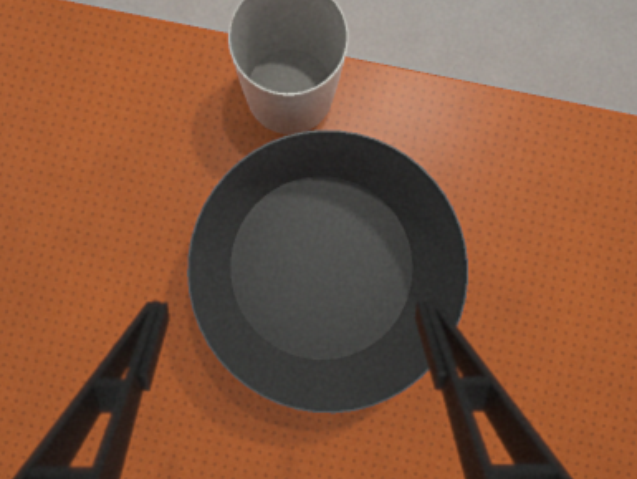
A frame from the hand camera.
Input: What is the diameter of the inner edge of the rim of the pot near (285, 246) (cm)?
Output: 18.7 cm
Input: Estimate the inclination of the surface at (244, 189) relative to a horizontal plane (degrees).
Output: 76 deg
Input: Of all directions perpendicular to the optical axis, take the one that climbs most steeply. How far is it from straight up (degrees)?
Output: 87 deg
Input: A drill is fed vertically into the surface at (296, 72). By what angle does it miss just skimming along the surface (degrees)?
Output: 90 deg
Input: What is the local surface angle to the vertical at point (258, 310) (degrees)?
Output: 90 deg
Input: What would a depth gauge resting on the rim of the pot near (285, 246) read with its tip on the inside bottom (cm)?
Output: 9.2 cm
